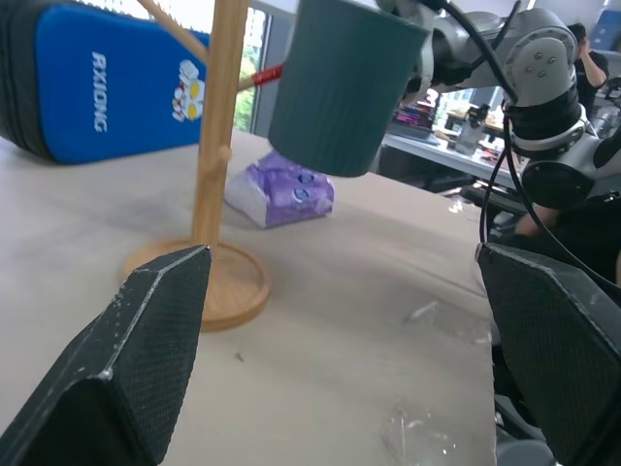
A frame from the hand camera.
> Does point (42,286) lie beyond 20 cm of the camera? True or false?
true
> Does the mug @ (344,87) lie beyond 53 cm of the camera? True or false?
false
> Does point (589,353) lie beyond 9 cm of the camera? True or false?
false
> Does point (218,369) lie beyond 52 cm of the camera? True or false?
false
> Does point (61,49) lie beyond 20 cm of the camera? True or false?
true
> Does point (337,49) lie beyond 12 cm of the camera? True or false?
true
